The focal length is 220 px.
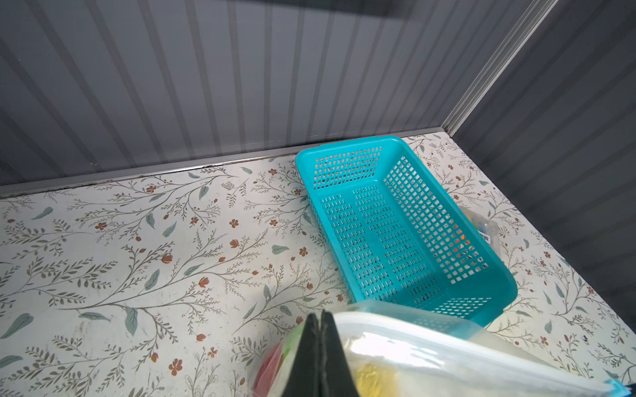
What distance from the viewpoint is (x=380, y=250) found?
0.454 metres

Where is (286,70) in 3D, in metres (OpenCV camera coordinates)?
(-0.063, -0.237, 0.441)

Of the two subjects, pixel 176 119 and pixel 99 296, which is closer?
pixel 99 296

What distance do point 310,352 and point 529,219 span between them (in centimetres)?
83.8

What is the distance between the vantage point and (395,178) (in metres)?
0.521

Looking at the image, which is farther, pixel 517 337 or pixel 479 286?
pixel 517 337

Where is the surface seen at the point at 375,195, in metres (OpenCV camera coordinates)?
(0.136, -0.009, 0.534)

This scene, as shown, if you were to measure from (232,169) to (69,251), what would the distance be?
0.284 metres

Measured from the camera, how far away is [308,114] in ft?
1.779

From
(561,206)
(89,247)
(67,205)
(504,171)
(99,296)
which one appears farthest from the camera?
(504,171)

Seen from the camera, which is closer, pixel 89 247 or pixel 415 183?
pixel 89 247

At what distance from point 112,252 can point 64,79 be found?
0.250m

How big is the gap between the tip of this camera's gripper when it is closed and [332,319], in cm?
1.2

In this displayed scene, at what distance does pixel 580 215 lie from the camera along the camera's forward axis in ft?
1.797

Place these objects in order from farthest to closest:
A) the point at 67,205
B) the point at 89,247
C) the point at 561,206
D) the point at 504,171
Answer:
1. the point at 504,171
2. the point at 561,206
3. the point at 67,205
4. the point at 89,247

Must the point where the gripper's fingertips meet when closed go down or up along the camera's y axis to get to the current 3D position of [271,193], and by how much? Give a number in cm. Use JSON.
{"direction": "up", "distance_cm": 6.2}

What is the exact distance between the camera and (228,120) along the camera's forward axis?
1.562ft

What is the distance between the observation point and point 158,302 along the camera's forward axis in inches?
13.14

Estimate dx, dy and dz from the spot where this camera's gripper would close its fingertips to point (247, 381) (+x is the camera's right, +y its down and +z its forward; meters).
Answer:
(-0.096, 0.183, 0.210)

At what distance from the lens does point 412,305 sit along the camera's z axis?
403 mm

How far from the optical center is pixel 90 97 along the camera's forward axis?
0.355 m

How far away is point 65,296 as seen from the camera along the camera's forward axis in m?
0.316

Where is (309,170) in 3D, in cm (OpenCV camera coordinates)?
(-1.7, -5.2, 44.6)

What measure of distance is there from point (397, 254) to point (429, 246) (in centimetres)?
7.1

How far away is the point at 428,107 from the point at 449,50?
160 mm

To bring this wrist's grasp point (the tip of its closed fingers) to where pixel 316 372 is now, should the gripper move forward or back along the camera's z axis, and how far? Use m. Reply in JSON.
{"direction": "back", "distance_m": 0.029}

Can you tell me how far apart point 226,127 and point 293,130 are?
0.158 meters
